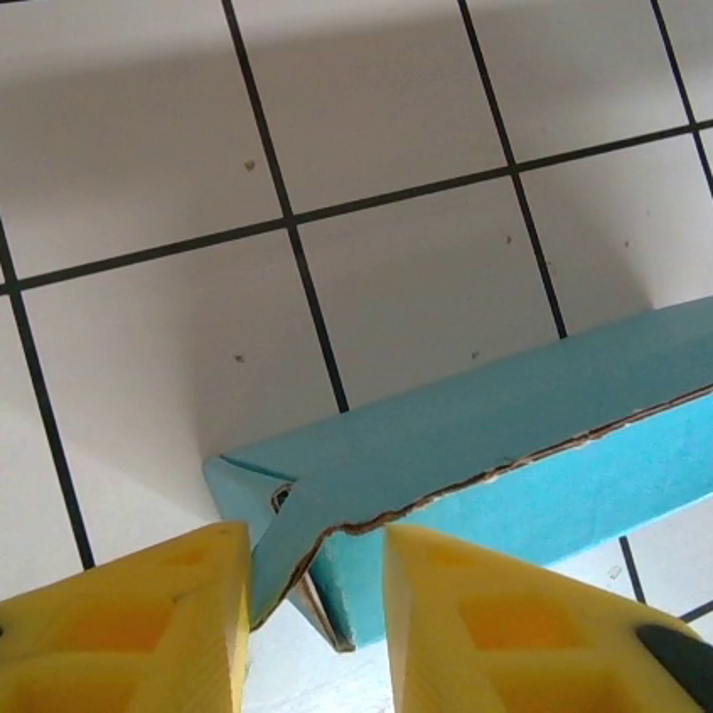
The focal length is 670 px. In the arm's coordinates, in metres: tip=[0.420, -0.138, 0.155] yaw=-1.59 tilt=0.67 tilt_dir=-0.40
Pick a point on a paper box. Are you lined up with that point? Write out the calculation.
Paper box: pixel (670, 435)
Spot straight below the gripper: (194, 470)
Offset right in the picture ≈ 0.078 m
Offset up in the picture ≈ 0.015 m
Picture right, in the arm's axes = (cos(yaw), sin(yaw)) = (cos(-1.59), sin(-1.59)) = (-0.019, -1.000)
Picture up, in the arm's axes = (-sin(yaw), cos(yaw)) = (1.000, -0.019)
Move = offset right * picture right + offset up * picture up = 0.078 * (-0.019, -1.000) + 0.015 * (1.000, -0.019) = (0.014, -0.078) m
New position = tip + move = (0.420, -0.138) + (0.014, -0.078) = (0.434, -0.216) m
Distance to move = sqrt(0.014^2 + (-0.078)^2) = 0.079 m
Lined up (within 0.02 m)? 0.079 >= 0.02, so no
